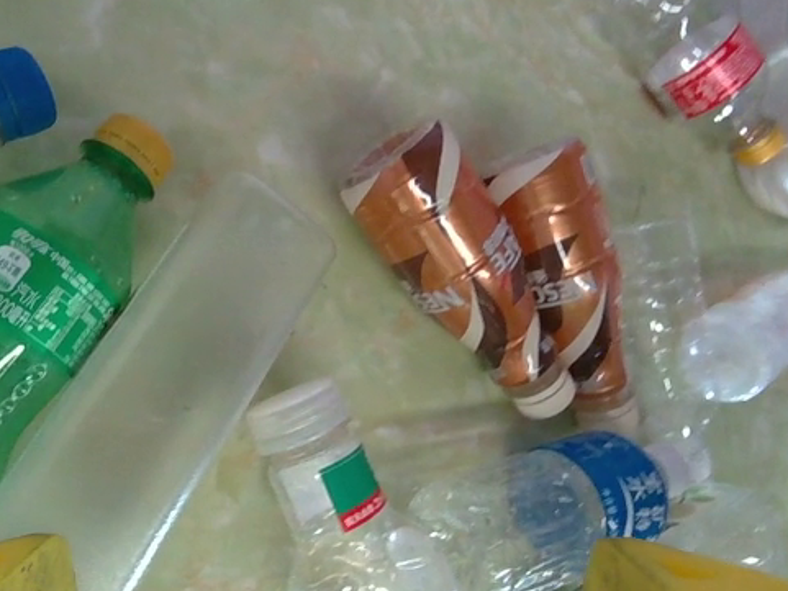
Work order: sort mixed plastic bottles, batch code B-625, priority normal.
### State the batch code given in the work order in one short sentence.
The batch code is B-625.

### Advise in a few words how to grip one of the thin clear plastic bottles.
Gently, to avoid crushing it.

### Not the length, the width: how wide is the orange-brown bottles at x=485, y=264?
Approximately 54 mm.

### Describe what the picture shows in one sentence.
Assorted plastic bottles, some clear, one green and two with copper-coloured wrappers, lie on a pale green mottled surface along with a long translucent object.

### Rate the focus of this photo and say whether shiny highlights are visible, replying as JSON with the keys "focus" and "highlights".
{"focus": "slightly soft", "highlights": true}

